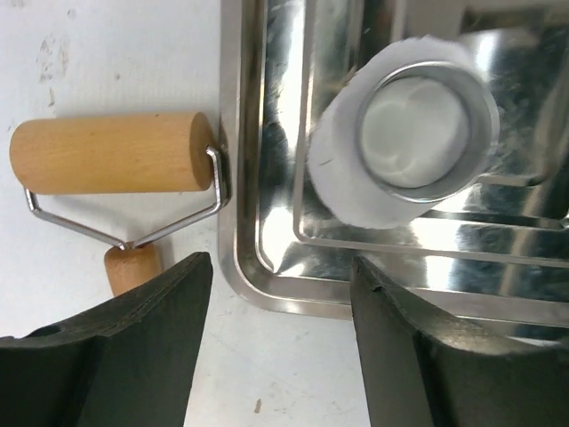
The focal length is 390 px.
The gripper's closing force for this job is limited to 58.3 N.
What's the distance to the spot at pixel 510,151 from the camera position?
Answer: 19.8 cm
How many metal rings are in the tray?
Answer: One
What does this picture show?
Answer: A wooden roller with a wire frame lies on a white surface beside a metal tray holding a flat white piece of what looks like dough with a metal ring on it, with two dark gripper fingers at the bottom.
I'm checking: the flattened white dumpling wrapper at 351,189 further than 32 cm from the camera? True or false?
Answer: false
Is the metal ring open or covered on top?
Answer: Open on top
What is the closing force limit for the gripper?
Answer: 58.3 N
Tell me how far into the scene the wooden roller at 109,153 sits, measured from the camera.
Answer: 18.5 cm
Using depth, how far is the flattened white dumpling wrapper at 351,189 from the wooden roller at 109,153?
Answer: 12.5 cm
